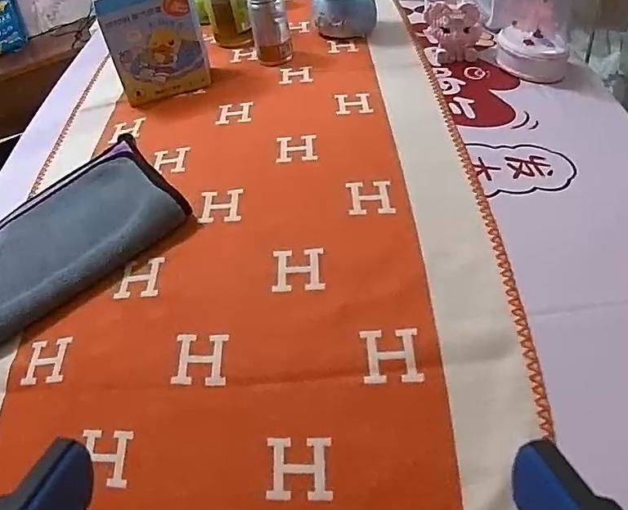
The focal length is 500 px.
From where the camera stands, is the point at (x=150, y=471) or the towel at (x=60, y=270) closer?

The closer one is the point at (x=150, y=471).

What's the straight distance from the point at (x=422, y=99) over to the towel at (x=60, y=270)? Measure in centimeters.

They're about 46.3 centimeters apart.

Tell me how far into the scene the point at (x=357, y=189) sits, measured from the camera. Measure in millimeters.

495 millimeters from the camera.

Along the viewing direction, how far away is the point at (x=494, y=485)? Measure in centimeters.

29.3 centimeters.

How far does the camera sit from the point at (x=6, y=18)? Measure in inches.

It's roughly 79.1 inches from the lens.

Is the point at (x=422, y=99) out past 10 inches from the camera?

yes

